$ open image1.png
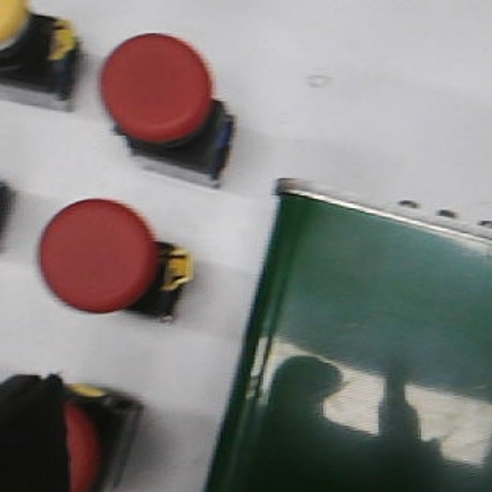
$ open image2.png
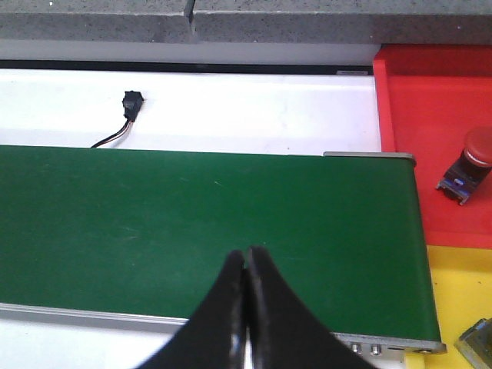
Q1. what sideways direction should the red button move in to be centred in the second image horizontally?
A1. Left

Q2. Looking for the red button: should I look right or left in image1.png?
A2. Left

